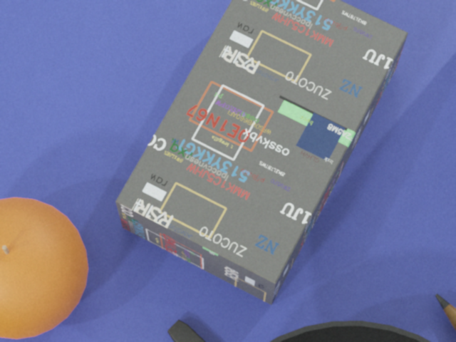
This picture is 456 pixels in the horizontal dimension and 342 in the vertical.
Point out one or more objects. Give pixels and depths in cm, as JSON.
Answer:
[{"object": "box", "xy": [260, 137], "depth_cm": 76.3}]

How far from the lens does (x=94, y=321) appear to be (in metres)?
0.79

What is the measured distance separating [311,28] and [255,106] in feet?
0.20

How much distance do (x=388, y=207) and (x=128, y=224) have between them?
0.526 feet

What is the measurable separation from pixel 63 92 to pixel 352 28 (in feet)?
0.62

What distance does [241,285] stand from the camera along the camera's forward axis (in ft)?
2.58

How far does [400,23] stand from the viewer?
850 mm

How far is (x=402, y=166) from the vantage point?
82.1 centimetres

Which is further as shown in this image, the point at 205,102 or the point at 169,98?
the point at 169,98

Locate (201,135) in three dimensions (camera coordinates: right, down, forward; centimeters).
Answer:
(-1.5, -2.0, 76.3)

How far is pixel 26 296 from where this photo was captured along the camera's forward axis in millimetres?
726

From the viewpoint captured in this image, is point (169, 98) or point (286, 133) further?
point (169, 98)

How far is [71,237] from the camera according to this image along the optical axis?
74.8 cm

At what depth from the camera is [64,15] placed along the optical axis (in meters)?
0.85

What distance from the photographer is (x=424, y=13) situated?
85.2cm

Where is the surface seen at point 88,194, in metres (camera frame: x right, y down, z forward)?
(-0.086, 0.014, 0.815)

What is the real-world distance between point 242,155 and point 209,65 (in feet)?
0.19
